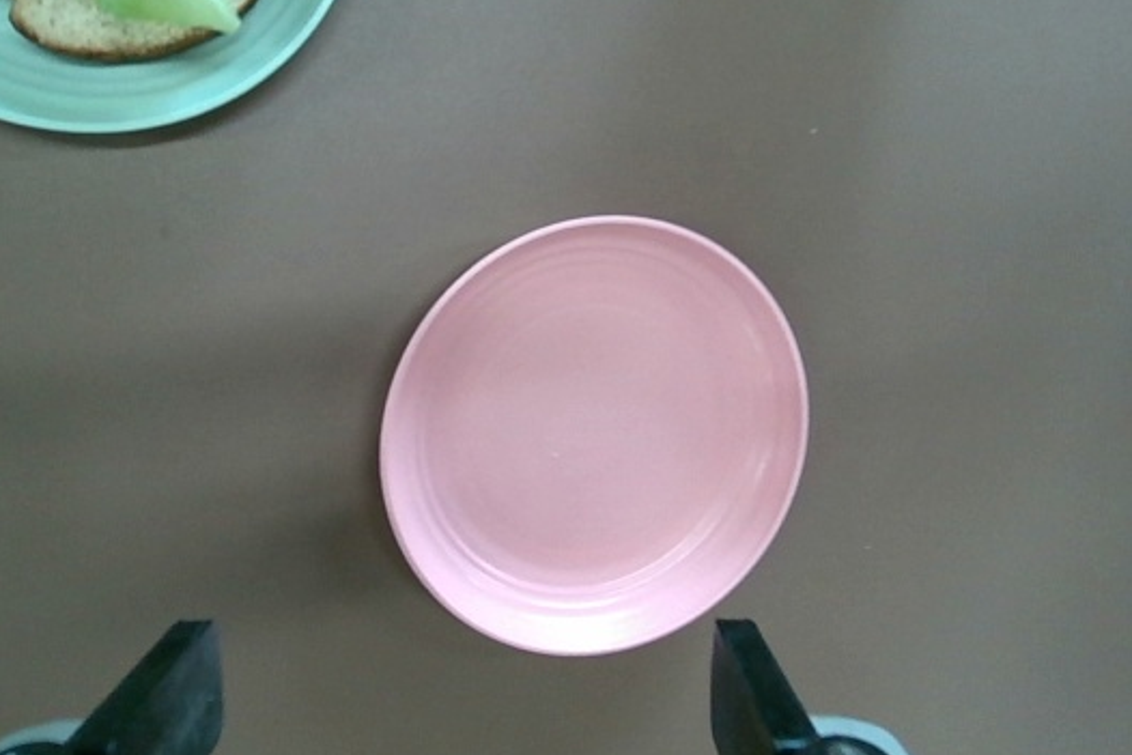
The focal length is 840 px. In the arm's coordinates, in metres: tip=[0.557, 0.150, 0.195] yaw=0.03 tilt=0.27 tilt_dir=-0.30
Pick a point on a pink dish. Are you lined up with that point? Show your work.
Pink dish: pixel (595, 431)
Spot straight below the gripper: (377, 391)
Offset right in the image ≈ 0.098 m
Offset up in the image ≈ -0.028 m
Image right, in the arm's axes = (cos(yaw), sin(yaw)) = (cos(0.03), sin(0.03)) = (1.000, 0.030)
Image up, in the arm's axes = (-sin(yaw), cos(yaw)) = (-0.030, 1.000)
Move = offset right · image right + offset up · image up = 0.098 · (1.000, 0.030) + (-0.028) · (-0.030, 1.000) = (0.099, -0.025) m
Goal = tip + move = (0.557, 0.150) + (0.099, -0.025) = (0.656, 0.125) m
Length of the move = √(0.099² + (-0.025)²) = 0.102 m
Lined up (within 0.02 m)? 0.102 ≥ 0.02, so no
